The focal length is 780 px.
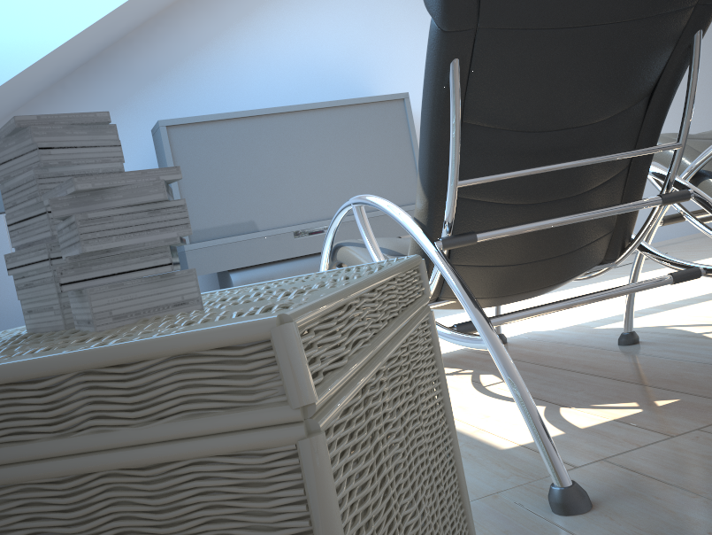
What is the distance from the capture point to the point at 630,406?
6.52 feet

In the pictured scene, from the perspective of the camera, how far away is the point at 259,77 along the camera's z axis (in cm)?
547

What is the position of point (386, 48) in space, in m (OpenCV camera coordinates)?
(0.22, -1.59, 5.74)

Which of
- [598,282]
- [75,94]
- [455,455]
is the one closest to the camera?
[455,455]

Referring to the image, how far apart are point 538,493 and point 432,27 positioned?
96cm

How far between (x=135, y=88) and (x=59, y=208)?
4586 mm

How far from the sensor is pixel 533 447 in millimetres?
1801

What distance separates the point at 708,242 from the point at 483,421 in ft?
15.1

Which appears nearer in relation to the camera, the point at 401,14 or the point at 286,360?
the point at 286,360

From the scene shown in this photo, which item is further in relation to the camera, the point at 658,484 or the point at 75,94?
the point at 75,94

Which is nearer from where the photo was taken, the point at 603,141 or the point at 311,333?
the point at 311,333

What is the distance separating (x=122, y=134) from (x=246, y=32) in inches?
43.3

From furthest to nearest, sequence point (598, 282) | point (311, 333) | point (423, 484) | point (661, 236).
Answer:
point (661, 236) → point (598, 282) → point (423, 484) → point (311, 333)

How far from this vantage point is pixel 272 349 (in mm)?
599

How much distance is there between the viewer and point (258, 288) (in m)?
1.26

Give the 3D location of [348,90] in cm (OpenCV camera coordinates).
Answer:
(-5, -126, 565)

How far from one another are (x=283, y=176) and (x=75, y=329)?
4.08m

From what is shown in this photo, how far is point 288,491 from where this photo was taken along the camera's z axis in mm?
601

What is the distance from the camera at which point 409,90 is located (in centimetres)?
579

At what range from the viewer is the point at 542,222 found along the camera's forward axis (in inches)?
74.1

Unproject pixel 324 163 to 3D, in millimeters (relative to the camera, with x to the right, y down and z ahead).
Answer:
(-206, -674, 5120)

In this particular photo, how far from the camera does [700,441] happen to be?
1.62 m

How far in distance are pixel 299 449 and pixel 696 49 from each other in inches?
64.8
